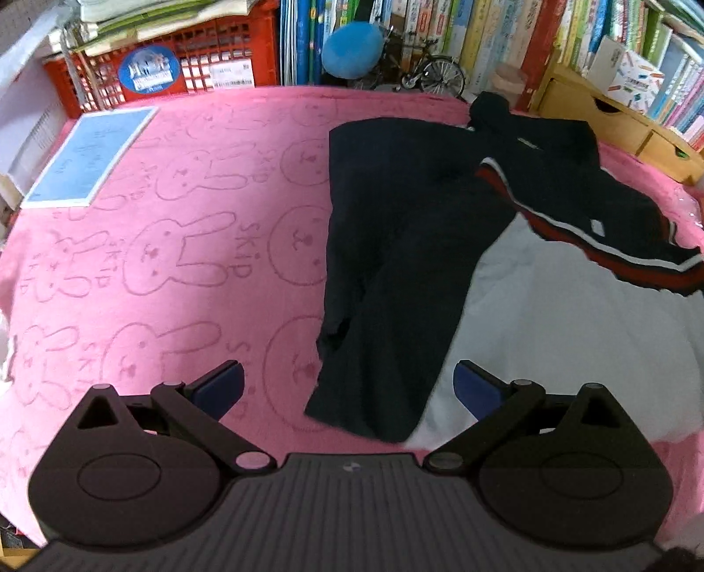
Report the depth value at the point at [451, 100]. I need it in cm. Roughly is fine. around 36cm
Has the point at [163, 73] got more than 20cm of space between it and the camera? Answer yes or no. yes
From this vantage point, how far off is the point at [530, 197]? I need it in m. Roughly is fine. around 0.26m
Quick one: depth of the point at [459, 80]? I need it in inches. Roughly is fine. around 14in
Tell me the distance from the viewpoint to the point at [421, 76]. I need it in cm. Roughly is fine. around 35cm
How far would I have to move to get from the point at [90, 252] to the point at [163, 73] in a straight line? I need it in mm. around 257mm
